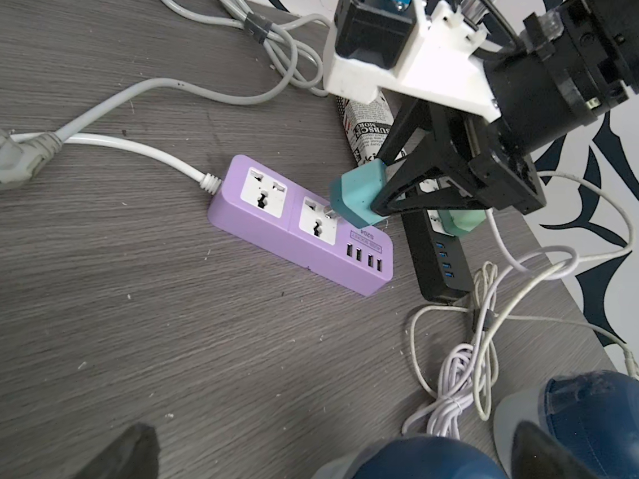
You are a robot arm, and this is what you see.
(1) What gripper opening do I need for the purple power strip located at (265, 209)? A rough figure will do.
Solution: Approximately 6cm.
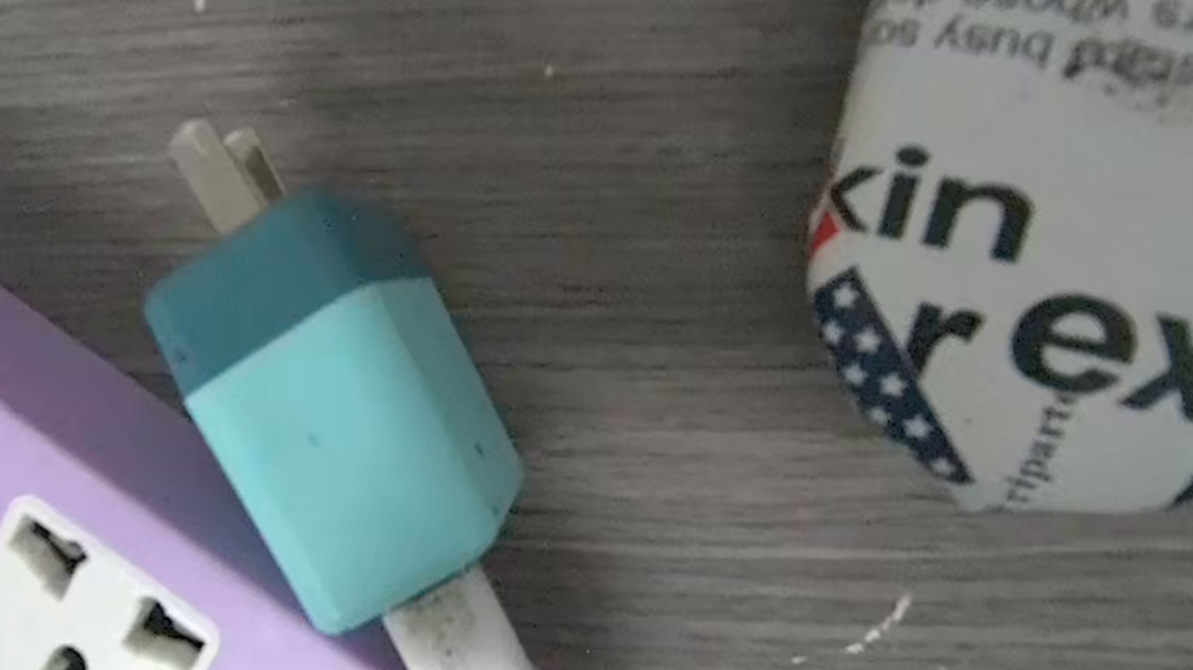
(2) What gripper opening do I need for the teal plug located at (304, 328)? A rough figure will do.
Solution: Approximately 3cm.
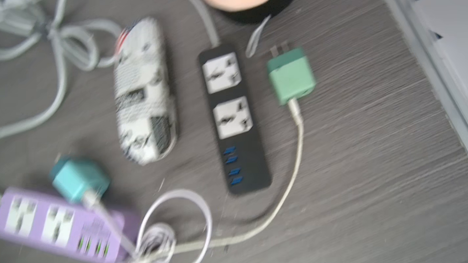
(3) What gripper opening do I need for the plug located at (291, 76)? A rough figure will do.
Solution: Approximately 5cm.
